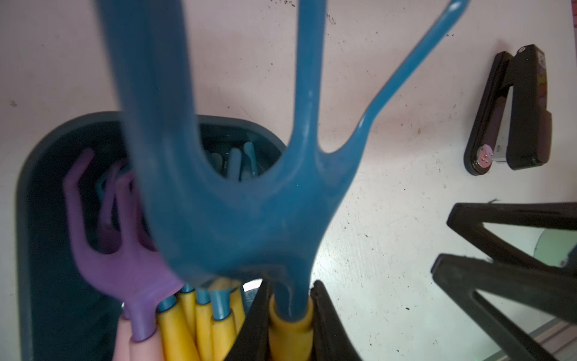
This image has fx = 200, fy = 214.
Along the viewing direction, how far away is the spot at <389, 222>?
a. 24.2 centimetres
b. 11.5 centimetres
a
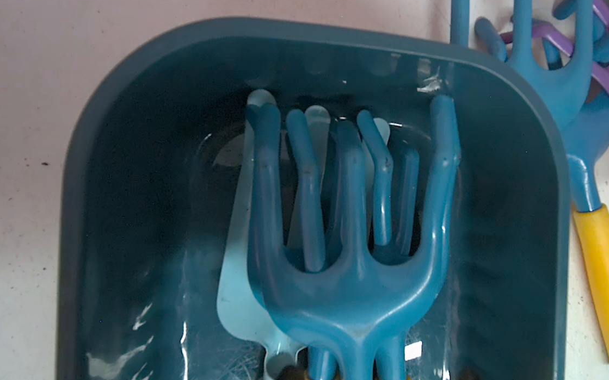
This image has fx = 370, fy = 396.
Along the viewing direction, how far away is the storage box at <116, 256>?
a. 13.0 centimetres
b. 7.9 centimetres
a
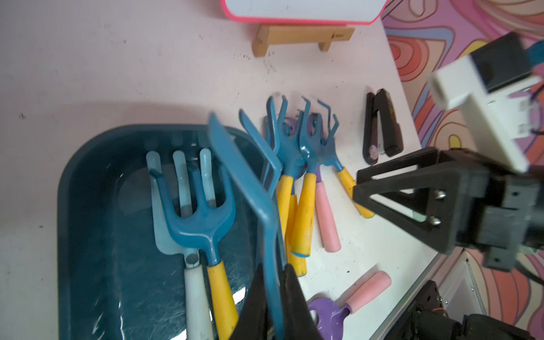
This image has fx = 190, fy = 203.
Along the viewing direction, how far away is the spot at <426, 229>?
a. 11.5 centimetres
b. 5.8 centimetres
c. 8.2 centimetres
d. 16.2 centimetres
d
